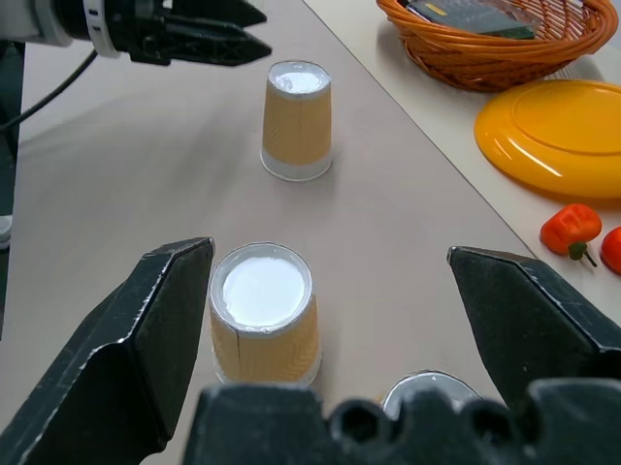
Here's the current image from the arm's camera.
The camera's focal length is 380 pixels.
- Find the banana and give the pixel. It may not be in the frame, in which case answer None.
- None
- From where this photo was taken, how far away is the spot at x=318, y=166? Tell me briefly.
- 35.1 centimetres.
